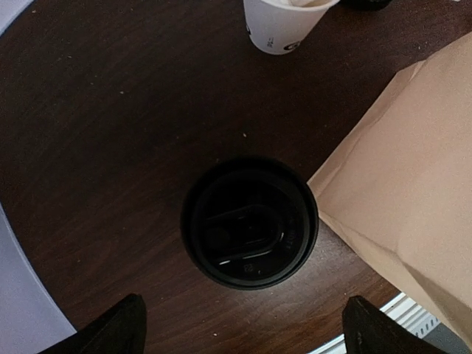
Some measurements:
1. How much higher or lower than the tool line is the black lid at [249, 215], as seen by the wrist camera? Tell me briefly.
Target offset 0.4 in up.
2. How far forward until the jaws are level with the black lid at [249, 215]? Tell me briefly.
2.4 in more.
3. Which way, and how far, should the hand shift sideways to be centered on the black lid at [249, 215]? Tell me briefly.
About 0.1 in to the right, I think.
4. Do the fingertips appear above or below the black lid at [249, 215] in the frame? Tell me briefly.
The fingertips appear below the black lid at [249, 215] in the frame.
